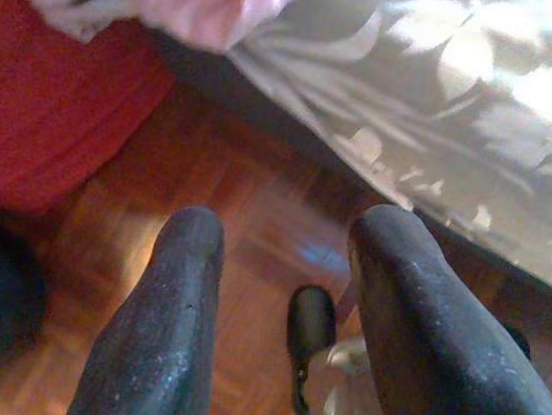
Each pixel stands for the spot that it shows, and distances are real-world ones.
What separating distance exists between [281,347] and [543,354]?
1.252ft

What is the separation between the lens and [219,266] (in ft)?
0.286

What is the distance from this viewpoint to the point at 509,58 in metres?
0.224

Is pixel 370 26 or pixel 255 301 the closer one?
pixel 370 26

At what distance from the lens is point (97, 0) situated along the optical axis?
1.135ft

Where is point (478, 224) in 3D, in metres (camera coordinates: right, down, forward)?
(0.172, 0.015, 0.366)

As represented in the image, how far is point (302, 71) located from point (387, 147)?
0.099 m

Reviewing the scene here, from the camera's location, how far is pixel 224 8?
23.2cm

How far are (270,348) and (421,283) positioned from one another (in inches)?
22.96

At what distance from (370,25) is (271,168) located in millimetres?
401

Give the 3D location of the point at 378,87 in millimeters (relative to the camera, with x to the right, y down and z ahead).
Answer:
(69, -81, 287)

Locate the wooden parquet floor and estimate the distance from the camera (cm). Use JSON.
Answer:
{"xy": [234, 200], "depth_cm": 62.9}

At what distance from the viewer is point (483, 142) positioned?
0.915ft

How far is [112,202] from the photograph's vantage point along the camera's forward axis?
2.046 ft

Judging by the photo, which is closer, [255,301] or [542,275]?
[542,275]

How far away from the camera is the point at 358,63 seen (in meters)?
0.274

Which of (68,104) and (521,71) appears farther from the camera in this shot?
(68,104)

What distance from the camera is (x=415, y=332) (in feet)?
0.215
